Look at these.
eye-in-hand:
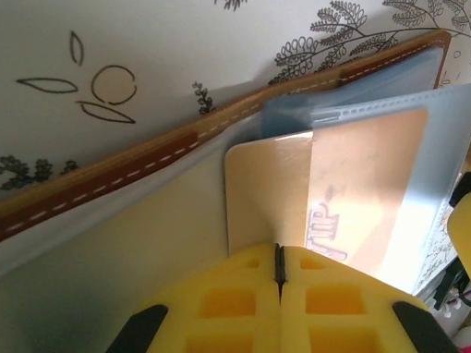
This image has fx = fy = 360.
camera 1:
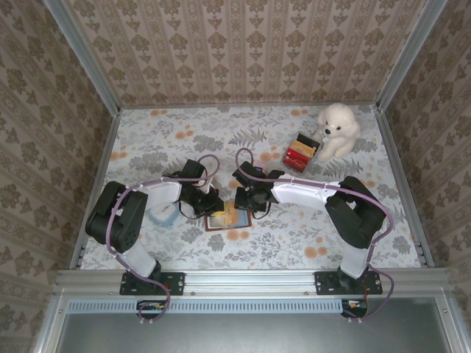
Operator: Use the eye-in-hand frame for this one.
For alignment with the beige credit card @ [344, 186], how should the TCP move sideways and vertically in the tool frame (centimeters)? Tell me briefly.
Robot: Adjust 1.7 centimetres right and 1.6 centimetres up.
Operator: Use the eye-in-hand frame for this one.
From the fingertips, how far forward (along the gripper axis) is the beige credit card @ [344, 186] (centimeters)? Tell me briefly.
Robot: Roughly 1.1 centimetres ahead of the tips.
